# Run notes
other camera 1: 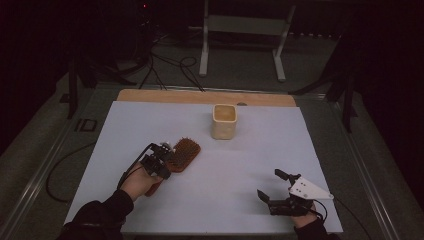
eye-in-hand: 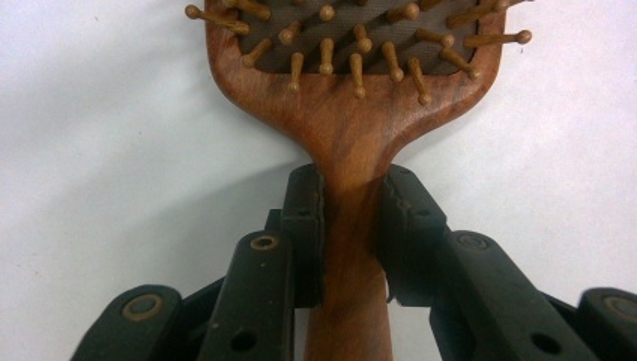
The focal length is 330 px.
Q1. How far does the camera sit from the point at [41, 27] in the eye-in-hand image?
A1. About 4.0 inches.

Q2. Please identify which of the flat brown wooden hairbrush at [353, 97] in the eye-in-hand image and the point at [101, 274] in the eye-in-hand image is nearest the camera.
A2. Looks like the flat brown wooden hairbrush at [353, 97] in the eye-in-hand image.

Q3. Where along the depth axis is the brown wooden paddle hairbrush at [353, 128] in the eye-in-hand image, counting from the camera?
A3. I'd estimate 3.3 inches.

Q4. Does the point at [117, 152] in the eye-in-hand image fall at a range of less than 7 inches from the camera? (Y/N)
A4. Y

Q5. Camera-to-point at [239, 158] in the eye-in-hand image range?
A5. The point at [239, 158] in the eye-in-hand image sits about 4.2 inches away.

